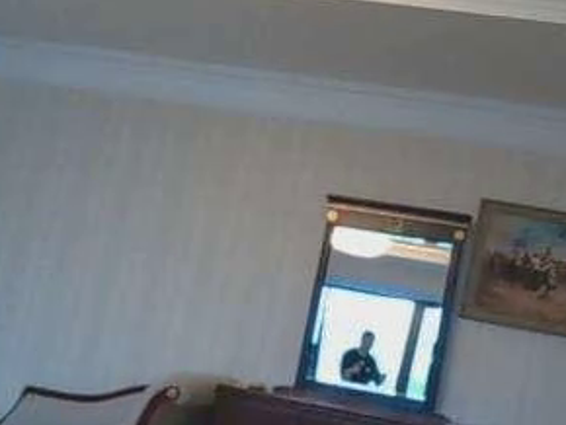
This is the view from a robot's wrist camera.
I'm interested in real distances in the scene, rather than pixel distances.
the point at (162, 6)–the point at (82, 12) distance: 0.5 metres.
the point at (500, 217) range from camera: 3.7 metres.
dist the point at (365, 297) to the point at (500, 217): 0.8 metres.
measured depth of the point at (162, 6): 3.7 metres.
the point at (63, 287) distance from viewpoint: 4.3 metres.
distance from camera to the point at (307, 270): 3.9 metres.
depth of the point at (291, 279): 3.9 metres.
